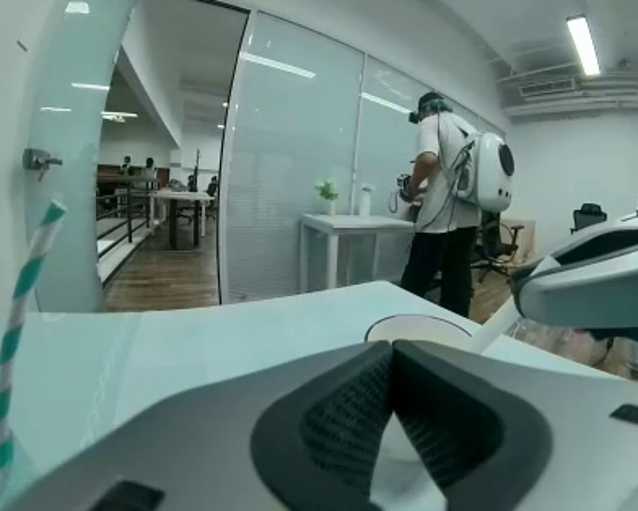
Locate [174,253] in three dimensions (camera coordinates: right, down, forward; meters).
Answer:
(-1.852, 0.008, 3.144)

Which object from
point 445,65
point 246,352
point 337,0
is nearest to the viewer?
point 246,352

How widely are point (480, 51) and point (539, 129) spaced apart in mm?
1795

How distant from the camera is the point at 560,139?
8.284ft

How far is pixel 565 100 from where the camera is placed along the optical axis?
201.3cm

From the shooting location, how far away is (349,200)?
2128mm

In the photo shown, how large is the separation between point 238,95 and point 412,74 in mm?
1824

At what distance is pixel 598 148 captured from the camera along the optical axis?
2035mm

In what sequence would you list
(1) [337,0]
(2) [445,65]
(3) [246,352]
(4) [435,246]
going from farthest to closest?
(2) [445,65] → (1) [337,0] → (4) [435,246] → (3) [246,352]

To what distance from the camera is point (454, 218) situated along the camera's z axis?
1.209 meters

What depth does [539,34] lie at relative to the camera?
1481 millimetres

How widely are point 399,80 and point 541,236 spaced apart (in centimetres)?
353.1

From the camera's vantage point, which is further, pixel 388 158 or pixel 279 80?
pixel 388 158

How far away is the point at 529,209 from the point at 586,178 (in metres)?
1.133

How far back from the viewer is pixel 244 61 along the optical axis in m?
1.478

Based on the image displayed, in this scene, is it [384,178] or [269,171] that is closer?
[269,171]

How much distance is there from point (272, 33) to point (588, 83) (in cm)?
429.2

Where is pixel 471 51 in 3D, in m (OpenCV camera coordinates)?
(2.038, -2.963, 2.335)

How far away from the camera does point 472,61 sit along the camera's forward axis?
240.3cm

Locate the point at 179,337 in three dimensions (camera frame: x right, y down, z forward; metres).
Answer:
(-0.171, 0.101, 0.298)

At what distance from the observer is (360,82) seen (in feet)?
6.125

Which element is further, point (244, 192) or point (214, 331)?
point (244, 192)

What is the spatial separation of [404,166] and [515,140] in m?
3.008
